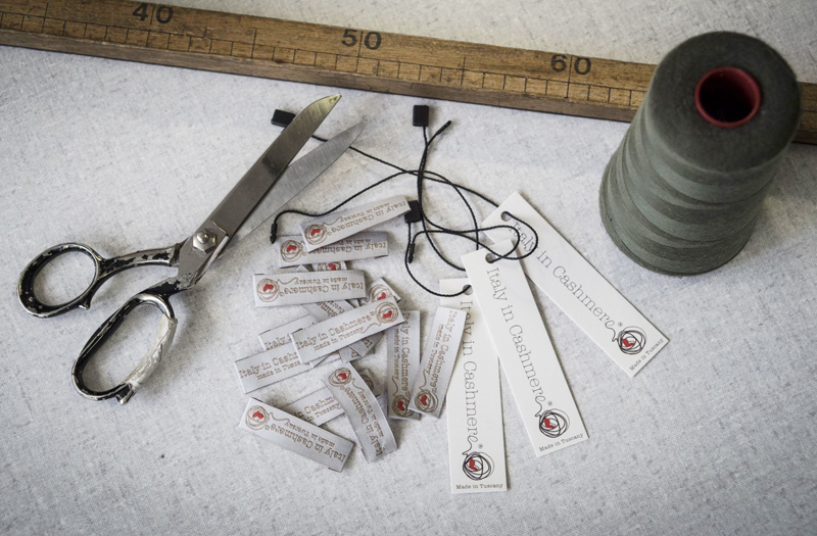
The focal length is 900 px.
Query: What would a ruler say the scissors blade at pixel [248, 193] is, lengthwise? A rough figure will do. Don't use digits.
Result: eleven centimetres
Query: What is the length of the thread spool at pixel [700, 154] at its widest or tallest, whichever is longer? A rough figure will do. Don't use digits.
Result: ten centimetres
Query: longest dimension the white hang tag at pixel [524, 350]
A rough figure will do. Don't use digits.
Result: ten centimetres
Query: Measured side to side, is the white hang tag at pixel [524, 350] larger than 4 centimetres? Reply YES or NO.
Result: NO
